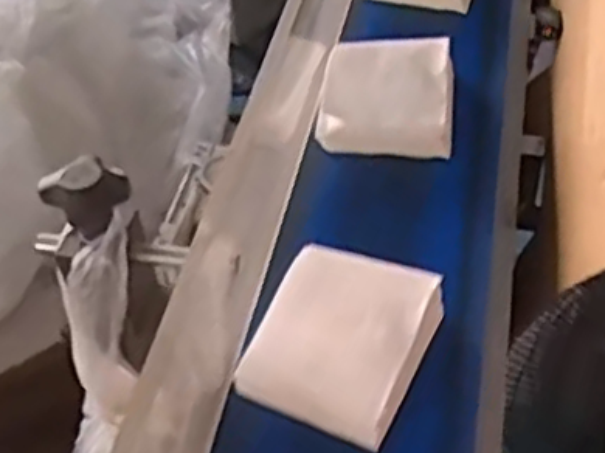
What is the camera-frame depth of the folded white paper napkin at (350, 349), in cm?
54.8
